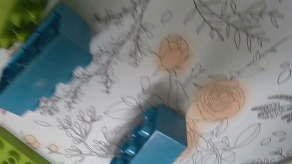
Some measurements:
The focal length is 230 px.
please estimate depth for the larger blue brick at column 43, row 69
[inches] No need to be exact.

5 inches

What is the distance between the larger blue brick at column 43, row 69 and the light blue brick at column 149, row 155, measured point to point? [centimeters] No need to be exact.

7 centimeters

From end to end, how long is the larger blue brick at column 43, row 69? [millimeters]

69 millimeters

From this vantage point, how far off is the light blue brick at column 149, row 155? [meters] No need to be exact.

0.13 meters

